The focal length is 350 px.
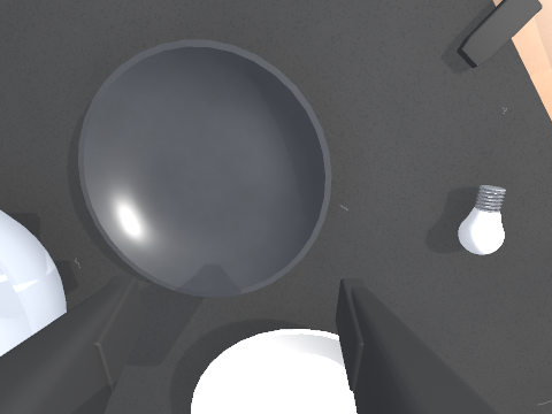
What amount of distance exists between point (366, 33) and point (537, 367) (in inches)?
8.57

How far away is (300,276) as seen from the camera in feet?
0.687

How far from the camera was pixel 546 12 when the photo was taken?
160mm

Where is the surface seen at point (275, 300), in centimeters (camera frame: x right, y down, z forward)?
(0.0, 5.8, 21.6)

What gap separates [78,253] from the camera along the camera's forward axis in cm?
22.5

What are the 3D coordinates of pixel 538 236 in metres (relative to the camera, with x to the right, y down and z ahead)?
(0.144, 0.016, 0.186)

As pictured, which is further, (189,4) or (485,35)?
(189,4)

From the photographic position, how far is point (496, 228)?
6.67 inches

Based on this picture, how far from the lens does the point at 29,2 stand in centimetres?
18.9

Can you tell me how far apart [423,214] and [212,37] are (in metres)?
0.148

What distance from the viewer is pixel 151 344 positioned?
0.773 feet

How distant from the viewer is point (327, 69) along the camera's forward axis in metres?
0.178

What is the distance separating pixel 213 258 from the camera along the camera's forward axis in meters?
0.203

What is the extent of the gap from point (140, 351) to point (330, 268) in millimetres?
142

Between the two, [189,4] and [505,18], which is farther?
[189,4]

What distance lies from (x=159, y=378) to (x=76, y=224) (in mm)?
119
